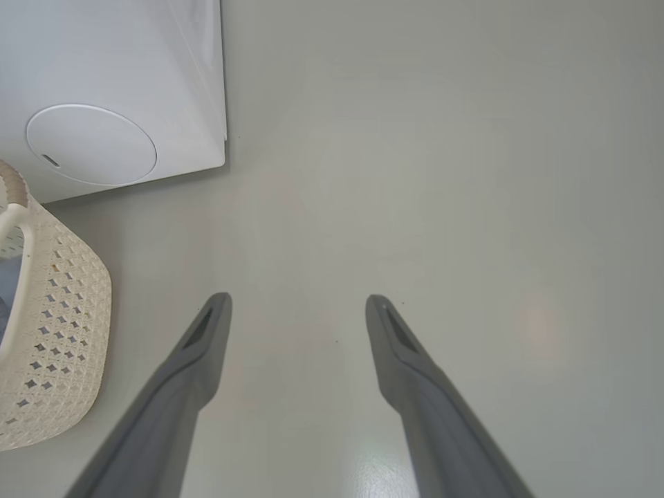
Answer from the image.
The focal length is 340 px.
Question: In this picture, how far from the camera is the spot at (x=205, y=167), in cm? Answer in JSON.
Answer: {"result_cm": 32.0}

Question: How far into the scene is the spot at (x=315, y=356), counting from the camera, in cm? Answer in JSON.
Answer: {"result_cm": 27.0}

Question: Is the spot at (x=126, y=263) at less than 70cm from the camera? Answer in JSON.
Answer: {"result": true}

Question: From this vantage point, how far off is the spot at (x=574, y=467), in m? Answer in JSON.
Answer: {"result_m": 0.239}

